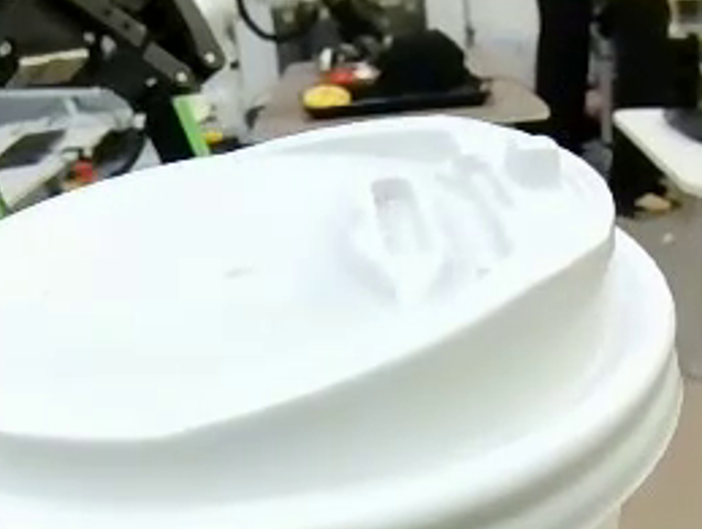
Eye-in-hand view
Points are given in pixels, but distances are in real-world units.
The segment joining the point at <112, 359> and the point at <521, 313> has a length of 3.0 cm.
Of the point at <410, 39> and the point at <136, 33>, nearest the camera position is the point at <136, 33>.
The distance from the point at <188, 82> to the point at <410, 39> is 170.7 cm.
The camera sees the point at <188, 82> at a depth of 39.1 cm.
